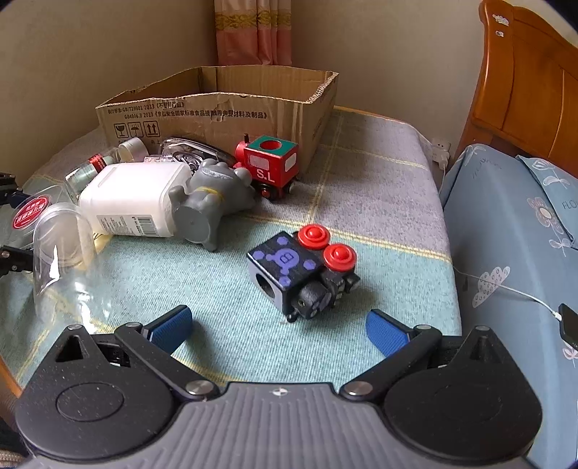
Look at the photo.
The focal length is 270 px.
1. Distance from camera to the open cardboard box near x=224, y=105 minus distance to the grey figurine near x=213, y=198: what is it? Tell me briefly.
0.04 m farther.
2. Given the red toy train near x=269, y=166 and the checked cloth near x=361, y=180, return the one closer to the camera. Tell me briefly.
The red toy train is closer.
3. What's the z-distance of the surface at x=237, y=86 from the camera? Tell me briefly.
Somewhere near 0.41 m.
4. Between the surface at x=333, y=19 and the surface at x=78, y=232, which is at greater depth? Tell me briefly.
The surface at x=333, y=19 is more distant.
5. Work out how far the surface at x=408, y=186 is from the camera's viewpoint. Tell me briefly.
Maybe 0.25 m.
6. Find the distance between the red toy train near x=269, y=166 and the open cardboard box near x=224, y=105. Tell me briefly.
The distance is about 0.07 m.
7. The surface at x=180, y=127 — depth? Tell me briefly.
The depth is 0.23 m.
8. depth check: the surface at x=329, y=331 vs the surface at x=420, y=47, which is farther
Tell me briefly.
The surface at x=420, y=47 sits farther back.
